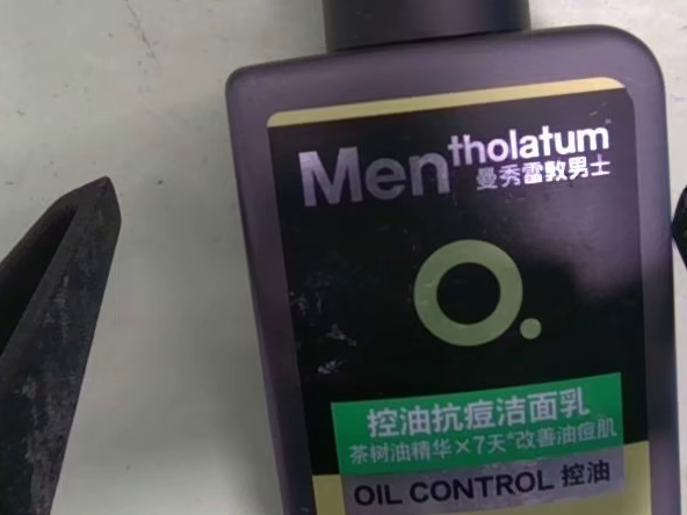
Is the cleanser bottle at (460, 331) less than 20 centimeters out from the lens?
yep

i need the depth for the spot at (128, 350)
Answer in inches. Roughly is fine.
about 6 inches

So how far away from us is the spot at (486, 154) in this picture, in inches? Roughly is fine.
about 4 inches

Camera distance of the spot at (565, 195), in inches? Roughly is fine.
about 4 inches

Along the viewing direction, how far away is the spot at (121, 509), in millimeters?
about 156 millimeters

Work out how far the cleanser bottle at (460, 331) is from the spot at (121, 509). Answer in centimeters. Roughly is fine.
about 9 centimeters

